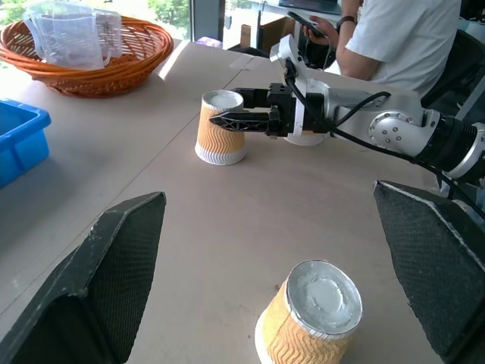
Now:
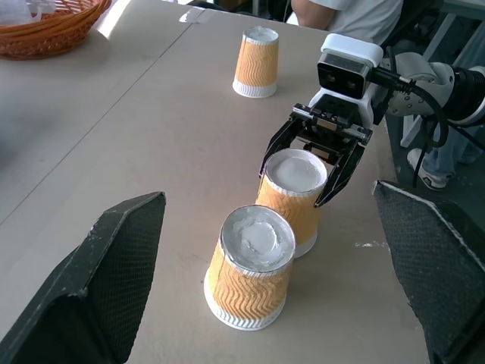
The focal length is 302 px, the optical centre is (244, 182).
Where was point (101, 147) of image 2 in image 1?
[156, 184]
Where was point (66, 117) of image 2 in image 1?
[125, 153]
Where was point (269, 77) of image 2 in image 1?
hidden
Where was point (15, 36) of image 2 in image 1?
[89, 79]
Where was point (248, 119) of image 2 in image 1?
[296, 165]
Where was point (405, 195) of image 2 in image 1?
on the gripper
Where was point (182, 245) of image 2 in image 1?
[233, 291]
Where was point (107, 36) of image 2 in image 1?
[164, 79]
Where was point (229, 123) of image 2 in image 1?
[278, 168]
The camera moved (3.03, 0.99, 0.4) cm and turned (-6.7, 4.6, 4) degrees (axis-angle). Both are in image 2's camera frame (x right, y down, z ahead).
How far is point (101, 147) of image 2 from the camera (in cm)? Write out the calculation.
In image 1: (156, 184)
Lens distortion: small
Corrected for the turn = (156, 184) rotated by (6.7, -4.6, -4) degrees = (128, 155)
Parallax in x = 128 - 101 = 27 px
Pixels from centre = 128 - 244 = -116 px
Depth = (focal length * move right - pixels from centre * move ahead) / parallax = (302 * 3.03 - (-116) * 0.4) / 27 = (915.06 - (-46.4)) / 27 = 961.46 / 27 = 35.6 cm
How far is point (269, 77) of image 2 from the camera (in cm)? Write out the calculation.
In image 1: hidden, so can't triangulate
Depth by eye ~ 44.1 cm
